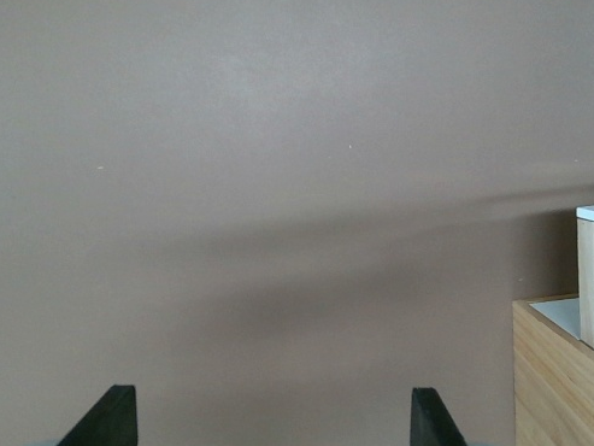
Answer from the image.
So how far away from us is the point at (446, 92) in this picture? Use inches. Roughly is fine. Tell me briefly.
The point at (446, 92) lies at roughly 20 in from the camera.
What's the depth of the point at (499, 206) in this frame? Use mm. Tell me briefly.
The estimated depth of the point at (499, 206) from the camera is 531 mm.
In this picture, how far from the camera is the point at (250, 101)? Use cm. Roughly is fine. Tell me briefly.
The point at (250, 101) lies at roughly 50 cm from the camera.
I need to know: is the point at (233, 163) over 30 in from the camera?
no
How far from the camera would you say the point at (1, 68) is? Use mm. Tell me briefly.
Relative to the camera, the point at (1, 68) sits at a depth of 495 mm.
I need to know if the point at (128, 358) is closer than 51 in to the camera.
yes
